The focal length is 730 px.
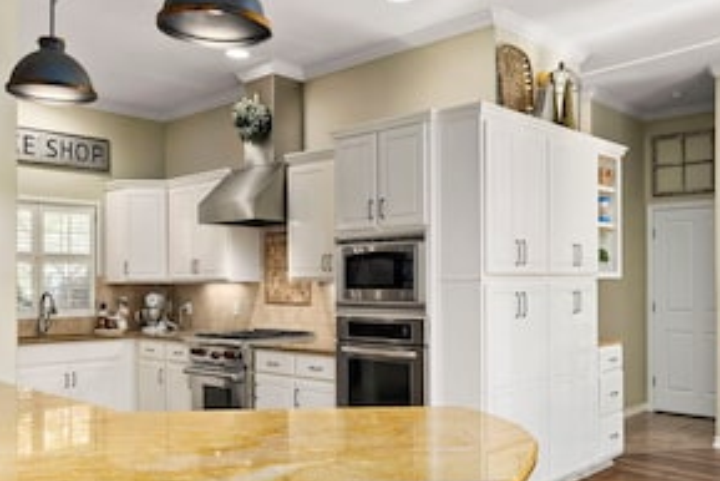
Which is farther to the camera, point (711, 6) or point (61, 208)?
point (61, 208)

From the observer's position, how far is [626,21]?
4707mm

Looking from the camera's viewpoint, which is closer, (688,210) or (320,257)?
(320,257)

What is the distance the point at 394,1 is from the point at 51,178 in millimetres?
3637

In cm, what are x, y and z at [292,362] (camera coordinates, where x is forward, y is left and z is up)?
(487, 42, -82)

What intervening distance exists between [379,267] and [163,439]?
103 inches

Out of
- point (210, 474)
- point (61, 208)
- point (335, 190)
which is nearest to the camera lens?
point (210, 474)

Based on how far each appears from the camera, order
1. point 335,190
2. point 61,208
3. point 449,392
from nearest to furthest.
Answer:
1. point 449,392
2. point 335,190
3. point 61,208

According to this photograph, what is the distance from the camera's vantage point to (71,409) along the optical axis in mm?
2263

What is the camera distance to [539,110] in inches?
183

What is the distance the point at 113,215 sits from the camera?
6786 mm

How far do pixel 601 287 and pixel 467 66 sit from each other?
2.61 metres

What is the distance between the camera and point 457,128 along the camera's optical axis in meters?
4.10

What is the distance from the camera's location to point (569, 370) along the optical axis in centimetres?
452

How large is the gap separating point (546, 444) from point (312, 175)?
7.92ft

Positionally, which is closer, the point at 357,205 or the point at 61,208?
the point at 357,205

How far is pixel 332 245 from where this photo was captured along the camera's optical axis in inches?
197

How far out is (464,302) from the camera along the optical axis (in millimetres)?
3993

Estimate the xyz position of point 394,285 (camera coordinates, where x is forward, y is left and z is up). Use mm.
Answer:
(4265, -220, -268)

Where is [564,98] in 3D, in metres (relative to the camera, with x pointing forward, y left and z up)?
(4.79, -1.37, 0.93)

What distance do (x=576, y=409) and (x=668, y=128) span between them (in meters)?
3.65

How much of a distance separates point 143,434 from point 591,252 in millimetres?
3631

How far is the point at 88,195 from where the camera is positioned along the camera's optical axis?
22.3ft
